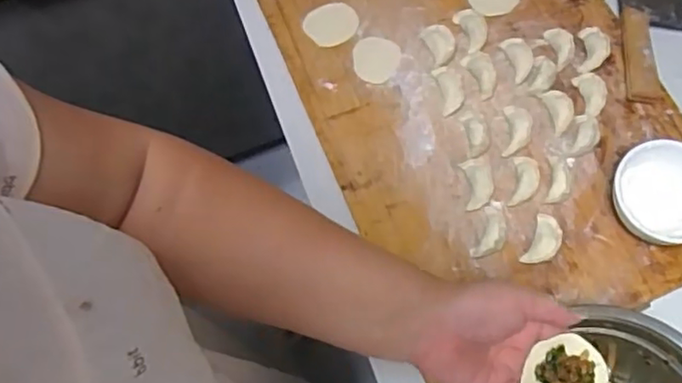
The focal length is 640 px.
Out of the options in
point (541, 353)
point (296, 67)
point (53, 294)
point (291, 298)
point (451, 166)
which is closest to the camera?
point (53, 294)

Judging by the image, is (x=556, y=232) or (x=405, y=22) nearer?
(x=556, y=232)

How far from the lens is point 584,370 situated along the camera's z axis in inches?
16.68

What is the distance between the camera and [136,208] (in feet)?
1.20

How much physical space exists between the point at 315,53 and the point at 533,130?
0.809ft

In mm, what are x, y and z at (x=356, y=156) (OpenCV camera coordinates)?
(17, -35, 642)

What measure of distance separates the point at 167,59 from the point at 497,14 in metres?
0.58

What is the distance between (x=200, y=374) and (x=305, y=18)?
482 mm

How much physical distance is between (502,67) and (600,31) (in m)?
0.11

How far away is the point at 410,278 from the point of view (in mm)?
396

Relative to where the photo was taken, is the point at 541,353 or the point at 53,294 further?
the point at 541,353

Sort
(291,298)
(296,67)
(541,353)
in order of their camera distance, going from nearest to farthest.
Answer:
(291,298), (541,353), (296,67)

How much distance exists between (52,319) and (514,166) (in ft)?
1.50

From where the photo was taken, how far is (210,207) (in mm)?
380

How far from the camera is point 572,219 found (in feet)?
1.93

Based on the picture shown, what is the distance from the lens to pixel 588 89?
623 millimetres

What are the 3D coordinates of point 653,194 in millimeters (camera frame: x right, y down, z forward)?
(292, 3, 562)

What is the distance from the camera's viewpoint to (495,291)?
39.2cm

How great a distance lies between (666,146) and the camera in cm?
55.0

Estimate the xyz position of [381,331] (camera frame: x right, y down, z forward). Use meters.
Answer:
(0.026, 0.086, 0.390)

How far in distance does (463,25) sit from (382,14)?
9.3 centimetres

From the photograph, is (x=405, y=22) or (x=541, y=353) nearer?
(x=541, y=353)

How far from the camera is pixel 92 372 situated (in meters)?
0.26
